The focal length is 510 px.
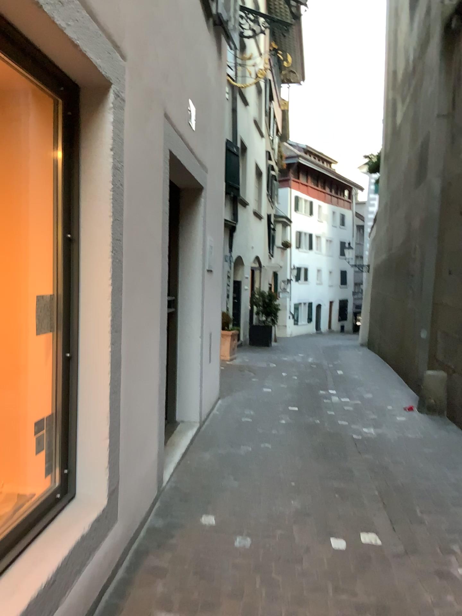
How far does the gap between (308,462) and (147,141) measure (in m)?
2.53

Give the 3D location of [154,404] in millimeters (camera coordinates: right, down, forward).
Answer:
(-377, 510, 2537)

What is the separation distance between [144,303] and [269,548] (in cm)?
135

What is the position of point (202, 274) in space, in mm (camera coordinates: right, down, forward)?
(-254, -245, 4664)

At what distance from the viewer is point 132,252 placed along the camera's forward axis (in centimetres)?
236

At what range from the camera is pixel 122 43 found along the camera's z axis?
85.9 inches

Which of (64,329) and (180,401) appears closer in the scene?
(64,329)

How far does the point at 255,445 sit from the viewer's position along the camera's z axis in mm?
4082

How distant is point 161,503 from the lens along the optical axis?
2930 millimetres

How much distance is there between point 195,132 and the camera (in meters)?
3.98

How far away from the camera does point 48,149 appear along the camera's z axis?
2070mm

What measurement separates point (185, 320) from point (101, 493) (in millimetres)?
2488

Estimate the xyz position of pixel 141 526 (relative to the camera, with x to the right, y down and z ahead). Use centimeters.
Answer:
(-44, 114, 259)

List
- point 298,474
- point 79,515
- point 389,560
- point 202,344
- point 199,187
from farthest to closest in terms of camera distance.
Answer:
point 202,344 → point 199,187 → point 298,474 → point 389,560 → point 79,515

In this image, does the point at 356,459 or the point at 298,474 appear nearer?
the point at 298,474

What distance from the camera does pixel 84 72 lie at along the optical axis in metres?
1.91

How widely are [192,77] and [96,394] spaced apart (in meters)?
2.69

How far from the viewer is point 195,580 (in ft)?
7.27

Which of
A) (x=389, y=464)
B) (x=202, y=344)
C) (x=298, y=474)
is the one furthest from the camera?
(x=202, y=344)

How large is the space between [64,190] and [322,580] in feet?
6.62

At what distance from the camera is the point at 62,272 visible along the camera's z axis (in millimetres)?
2090

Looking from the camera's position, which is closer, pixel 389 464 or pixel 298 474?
pixel 298 474

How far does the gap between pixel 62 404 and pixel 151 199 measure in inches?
41.2
